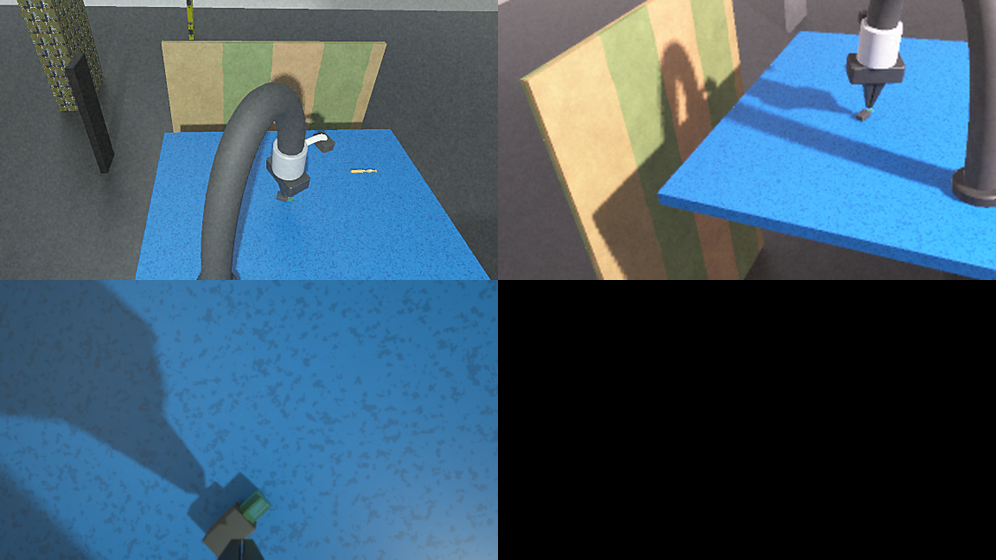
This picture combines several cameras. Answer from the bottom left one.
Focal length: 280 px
Find the distance between the plug at column 236, row 523 and the camera.
a: 53.4 centimetres b: 29.4 centimetres c: 16.2 centimetres d: 9.0 centimetres
Answer:
c: 16.2 centimetres
Looking at this photo, is point column 27, row 417 farther from the camera than point column 496, row 417?
a: No b: Yes
Answer:
b: Yes
please estimate depth for point column 105, row 518
a: 5.6 centimetres b: 18.4 centimetres c: 10.2 centimetres d: 3.1 centimetres
Answer:
b: 18.4 centimetres
